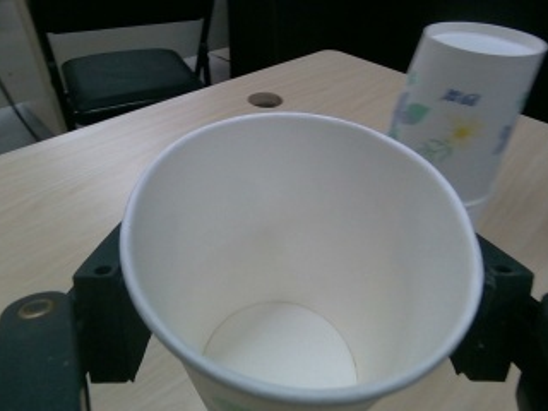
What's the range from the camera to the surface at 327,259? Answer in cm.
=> about 10.9 cm
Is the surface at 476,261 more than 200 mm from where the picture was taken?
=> no
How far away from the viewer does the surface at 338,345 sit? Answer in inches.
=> about 4.6 in
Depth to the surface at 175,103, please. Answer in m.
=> about 0.496 m
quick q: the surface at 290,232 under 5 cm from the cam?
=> no
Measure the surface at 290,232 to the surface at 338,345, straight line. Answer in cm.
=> about 4.1 cm
